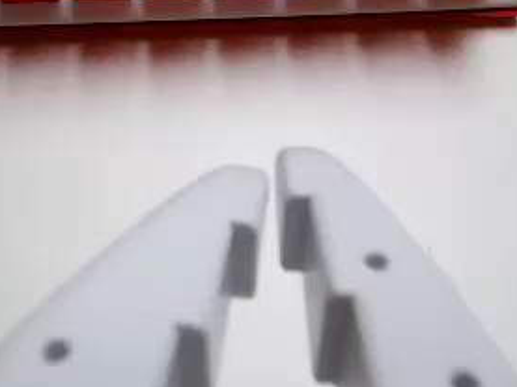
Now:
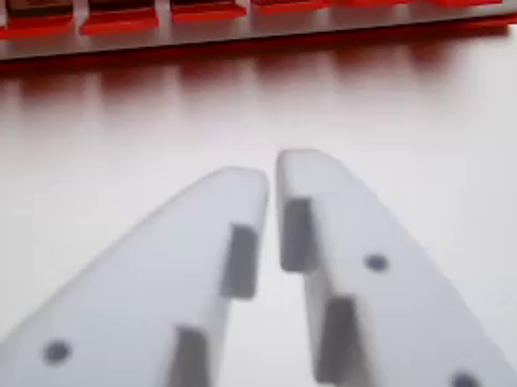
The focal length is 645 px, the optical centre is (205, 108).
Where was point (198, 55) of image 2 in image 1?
[238, 30]
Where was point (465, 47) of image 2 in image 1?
[477, 35]
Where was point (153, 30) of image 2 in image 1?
[199, 5]
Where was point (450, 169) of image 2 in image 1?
[461, 137]
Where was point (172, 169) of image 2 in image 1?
[210, 125]
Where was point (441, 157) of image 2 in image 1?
[452, 127]
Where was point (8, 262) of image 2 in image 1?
[63, 194]
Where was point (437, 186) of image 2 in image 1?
[448, 150]
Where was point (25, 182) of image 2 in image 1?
[80, 129]
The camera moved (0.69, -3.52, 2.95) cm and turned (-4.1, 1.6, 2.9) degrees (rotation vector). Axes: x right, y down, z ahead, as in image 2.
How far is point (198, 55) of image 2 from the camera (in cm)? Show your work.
Same point in image 1: (238, 30)
Lens distortion: small
Corrected for the turn = (238, 30) rotated by (4.1, -1.6, -2.9) degrees = (215, -18)
Disparity in y = -18 - 55 = -73 px
Pixels from centre = -18 - 108 = -126 px
Depth = (focal length * move down - pixels from centre * move ahead) / disparity = (645 * (-3.52) - (-126) * 2.95) / (-73) = (-2270.4 - (-371.7)) / (-73) = -1898.7 / (-73) = 26.0 cm
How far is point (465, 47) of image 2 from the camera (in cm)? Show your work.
Same point in image 1: (477, 35)
Lens distortion: small
Corrected for the turn = (477, 35) rotated by (4.1, -1.6, -2.9) degrees = (454, -24)
Disparity in y = -24 - 47 = -71 px
Pixels from centre = -24 - 108 = -132 px
Depth = (focal length * move down - pixels from centre * move ahead) / disparity = (645 * (-3.52) - (-132) * 2.95) / (-71) = (-2270.4 - (-389.4)) / (-71) = -1881 / (-71) = 26.5 cm
